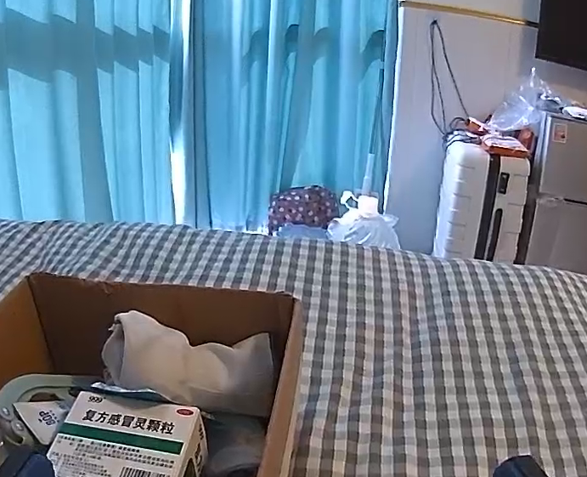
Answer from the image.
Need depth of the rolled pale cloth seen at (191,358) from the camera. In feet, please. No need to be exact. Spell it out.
one foot
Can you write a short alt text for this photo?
An open cardboard box of household items sits on a checked bedspread, with blue curtains and a white suitcase behind it.
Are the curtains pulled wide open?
No, the curtains are drawn across.
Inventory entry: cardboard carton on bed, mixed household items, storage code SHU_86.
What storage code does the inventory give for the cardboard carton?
The storage code is SHU_86.
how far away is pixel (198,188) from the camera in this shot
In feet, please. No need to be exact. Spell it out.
eight feet
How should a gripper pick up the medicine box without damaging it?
Grip it gently by two opposite sides so the thin cardboard isn't crushed.
